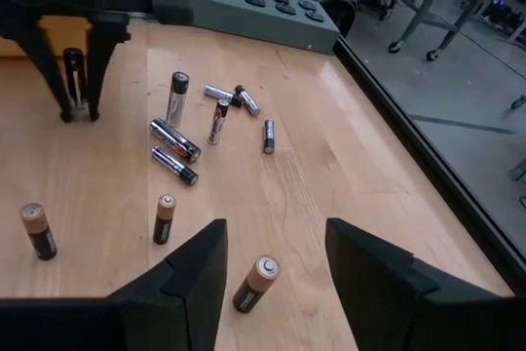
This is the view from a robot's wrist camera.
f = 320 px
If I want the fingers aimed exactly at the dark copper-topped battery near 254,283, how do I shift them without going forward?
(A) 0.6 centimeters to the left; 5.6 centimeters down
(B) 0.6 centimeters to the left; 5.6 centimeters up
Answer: A
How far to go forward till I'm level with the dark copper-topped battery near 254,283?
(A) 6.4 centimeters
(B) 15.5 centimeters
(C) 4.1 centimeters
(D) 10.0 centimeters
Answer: C
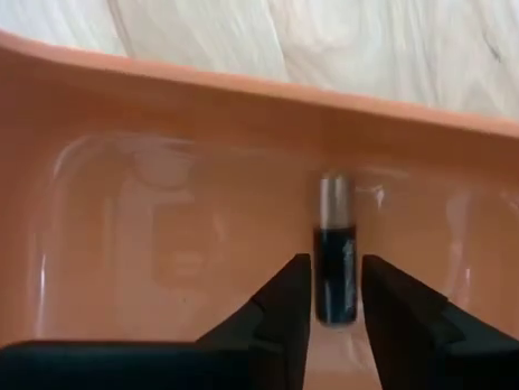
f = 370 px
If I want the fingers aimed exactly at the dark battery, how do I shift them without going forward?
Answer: 0.0 centimeters to the left; 0.3 centimeters up
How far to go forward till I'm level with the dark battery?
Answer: 1.0 centimeters
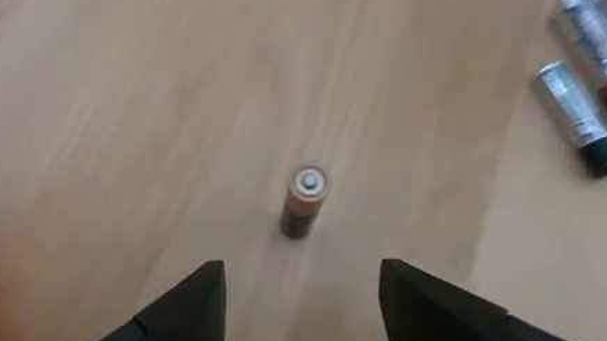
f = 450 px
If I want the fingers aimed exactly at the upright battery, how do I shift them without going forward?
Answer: 0.1 centimeters to the right; 1.7 centimeters up
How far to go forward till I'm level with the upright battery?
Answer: 0.7 centimeters
